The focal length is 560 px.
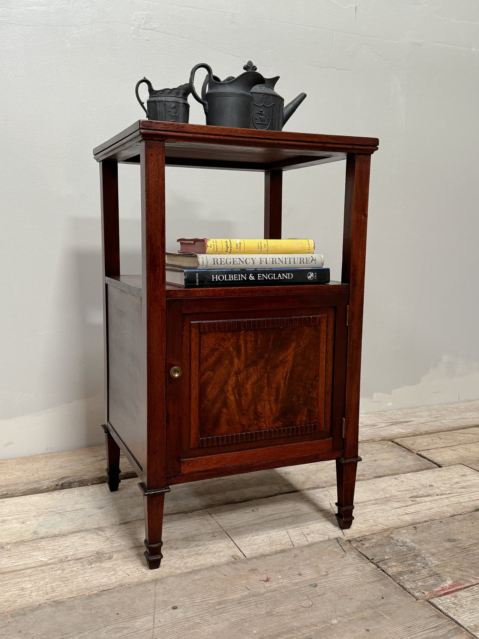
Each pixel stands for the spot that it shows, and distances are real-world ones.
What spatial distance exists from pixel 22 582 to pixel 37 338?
98 centimetres

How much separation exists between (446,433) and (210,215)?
1399 millimetres

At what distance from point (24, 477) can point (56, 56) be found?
4.88 ft

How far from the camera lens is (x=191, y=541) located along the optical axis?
1.58 m

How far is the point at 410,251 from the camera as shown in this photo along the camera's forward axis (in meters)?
2.72

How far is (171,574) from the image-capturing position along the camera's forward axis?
143 cm

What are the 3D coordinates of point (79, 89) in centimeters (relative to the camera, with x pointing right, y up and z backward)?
(-58, 84, -206)

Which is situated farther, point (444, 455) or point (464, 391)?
point (464, 391)

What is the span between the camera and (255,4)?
226 centimetres

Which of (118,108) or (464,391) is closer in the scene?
(118,108)

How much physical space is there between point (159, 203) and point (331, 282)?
0.58 m

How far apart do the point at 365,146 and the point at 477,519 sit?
3.82ft

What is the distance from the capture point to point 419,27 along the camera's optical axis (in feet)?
8.41

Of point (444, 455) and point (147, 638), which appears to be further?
point (444, 455)

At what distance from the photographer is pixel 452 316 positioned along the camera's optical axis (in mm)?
2885

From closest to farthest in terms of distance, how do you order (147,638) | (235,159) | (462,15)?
(147,638) → (235,159) → (462,15)

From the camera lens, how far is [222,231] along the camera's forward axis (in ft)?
7.70

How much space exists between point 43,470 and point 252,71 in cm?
151

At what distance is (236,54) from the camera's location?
2.25m

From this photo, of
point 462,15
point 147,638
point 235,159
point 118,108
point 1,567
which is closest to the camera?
point 147,638

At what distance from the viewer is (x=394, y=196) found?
2633 millimetres

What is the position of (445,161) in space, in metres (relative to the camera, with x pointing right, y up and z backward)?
(0.99, 0.76, -2.72)

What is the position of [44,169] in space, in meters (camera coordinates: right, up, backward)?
(-0.71, 0.54, -2.05)
